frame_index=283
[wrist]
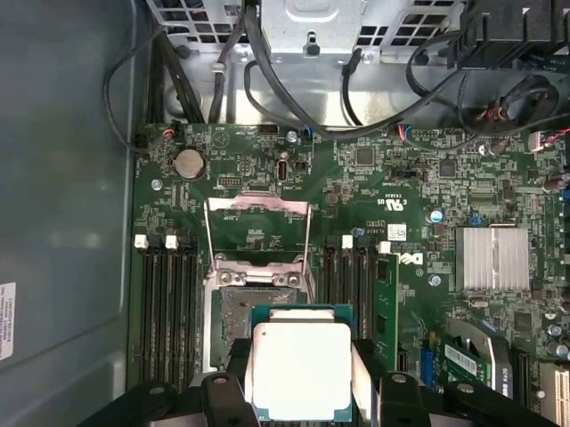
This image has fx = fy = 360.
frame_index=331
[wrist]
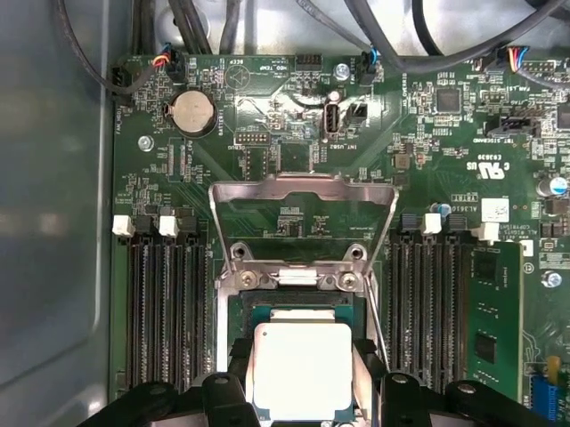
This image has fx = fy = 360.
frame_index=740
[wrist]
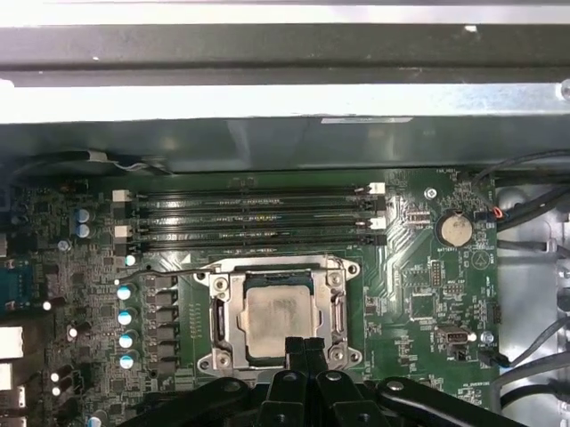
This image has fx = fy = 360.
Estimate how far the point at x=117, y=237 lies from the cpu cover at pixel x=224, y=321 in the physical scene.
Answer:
7.9 cm or so.
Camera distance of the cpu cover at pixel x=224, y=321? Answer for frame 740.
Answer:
Around 21.2 cm.
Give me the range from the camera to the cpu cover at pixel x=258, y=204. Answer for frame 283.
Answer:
Around 24.6 cm.
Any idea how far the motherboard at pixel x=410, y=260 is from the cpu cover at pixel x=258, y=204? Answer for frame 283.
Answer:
roughly 11.2 cm
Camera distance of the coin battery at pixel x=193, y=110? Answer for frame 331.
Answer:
Estimated at 16.6 cm.
